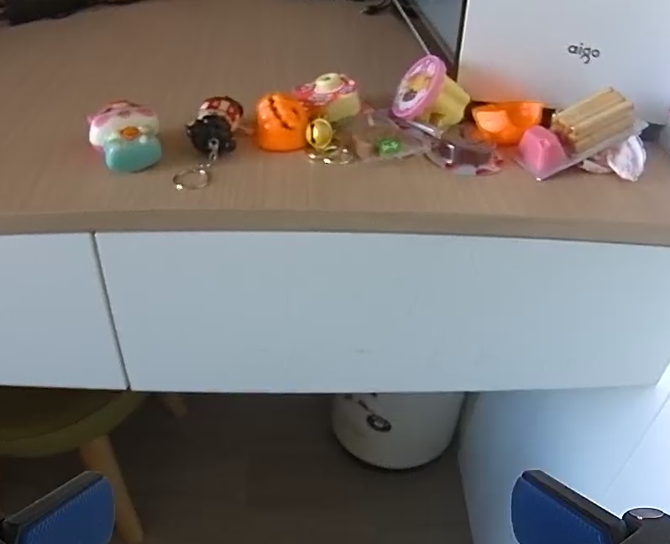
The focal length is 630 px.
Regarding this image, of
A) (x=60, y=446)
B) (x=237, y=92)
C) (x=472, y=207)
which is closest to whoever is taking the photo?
(x=472, y=207)

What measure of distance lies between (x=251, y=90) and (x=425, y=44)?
203 millimetres

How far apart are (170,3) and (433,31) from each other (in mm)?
401

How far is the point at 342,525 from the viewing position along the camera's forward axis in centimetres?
110.9

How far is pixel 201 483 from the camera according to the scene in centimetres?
115.4

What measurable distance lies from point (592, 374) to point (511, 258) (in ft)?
0.549

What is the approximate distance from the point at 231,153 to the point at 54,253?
0.149 m

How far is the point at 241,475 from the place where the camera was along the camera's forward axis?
1.179 metres

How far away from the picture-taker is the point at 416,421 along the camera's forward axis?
3.718 feet

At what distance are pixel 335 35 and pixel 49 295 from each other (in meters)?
0.455

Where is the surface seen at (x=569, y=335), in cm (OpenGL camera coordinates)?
(19.2, -4.9, -48.5)

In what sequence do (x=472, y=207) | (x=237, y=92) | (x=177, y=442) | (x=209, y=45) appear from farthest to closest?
(x=177, y=442) > (x=209, y=45) > (x=237, y=92) > (x=472, y=207)

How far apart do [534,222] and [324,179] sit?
14.9cm

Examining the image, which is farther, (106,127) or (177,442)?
(177,442)

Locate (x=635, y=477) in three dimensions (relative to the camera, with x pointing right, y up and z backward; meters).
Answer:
(0.310, -0.203, -0.560)

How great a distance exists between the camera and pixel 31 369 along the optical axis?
0.484 m

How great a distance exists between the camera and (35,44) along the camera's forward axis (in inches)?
26.42

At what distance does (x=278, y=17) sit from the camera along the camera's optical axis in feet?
2.483

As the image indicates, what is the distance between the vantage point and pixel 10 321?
449 mm

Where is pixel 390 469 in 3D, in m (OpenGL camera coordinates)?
(0.114, -0.394, -1.204)

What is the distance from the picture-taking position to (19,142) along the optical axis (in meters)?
0.466

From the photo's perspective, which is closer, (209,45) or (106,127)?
(106,127)
